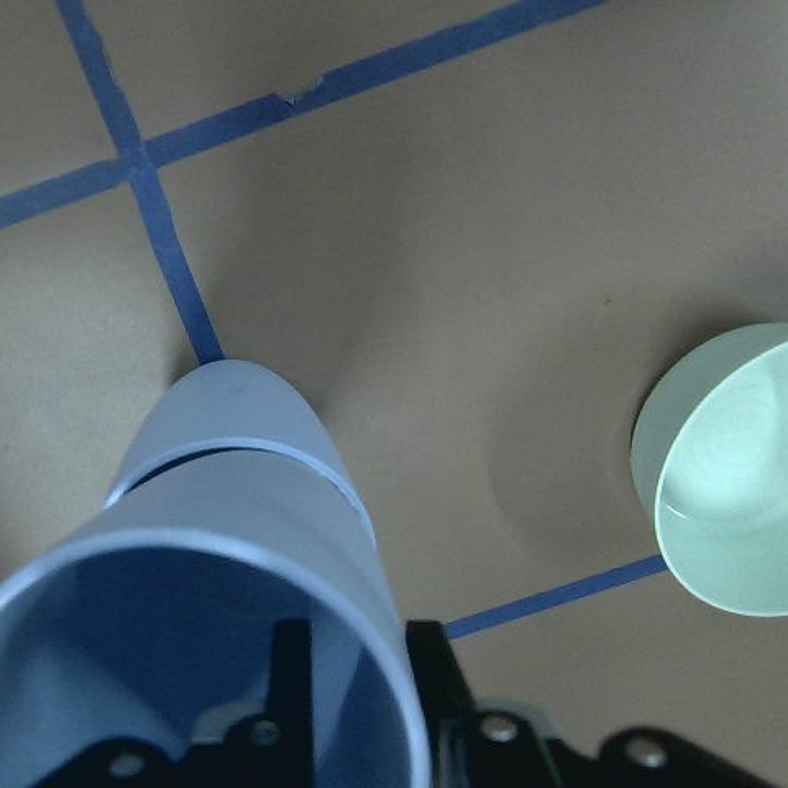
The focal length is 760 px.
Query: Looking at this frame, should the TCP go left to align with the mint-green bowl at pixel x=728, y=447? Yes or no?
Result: No.
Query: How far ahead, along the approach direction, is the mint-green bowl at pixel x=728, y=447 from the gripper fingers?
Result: 16.4 cm.
